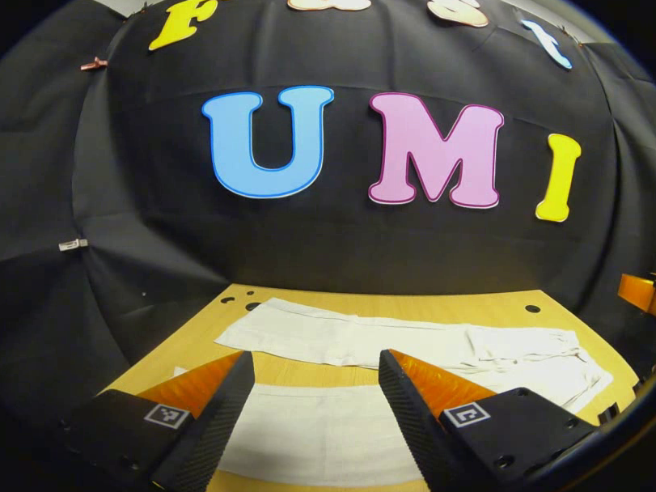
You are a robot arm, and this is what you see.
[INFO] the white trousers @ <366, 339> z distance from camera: 55cm
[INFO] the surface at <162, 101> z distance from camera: 52cm
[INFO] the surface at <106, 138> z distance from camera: 54cm
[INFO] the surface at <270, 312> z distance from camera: 65cm
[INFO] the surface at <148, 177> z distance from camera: 62cm
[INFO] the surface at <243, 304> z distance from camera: 70cm
